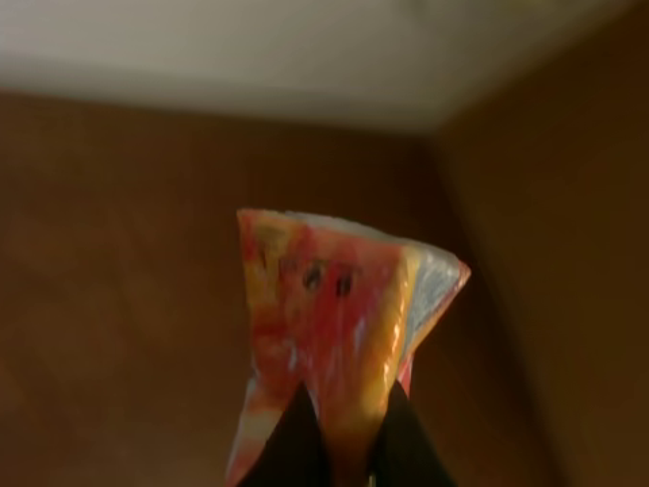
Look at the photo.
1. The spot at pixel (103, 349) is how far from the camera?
The depth is 21.1 cm.
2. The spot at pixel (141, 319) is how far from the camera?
The depth is 22.7 cm.
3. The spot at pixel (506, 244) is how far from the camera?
The depth is 47.5 cm.
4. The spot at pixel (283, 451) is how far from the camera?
The depth is 6.4 cm.
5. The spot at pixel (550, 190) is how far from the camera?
The depth is 44.1 cm.
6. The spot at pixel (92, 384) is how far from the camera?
The depth is 20.3 cm.
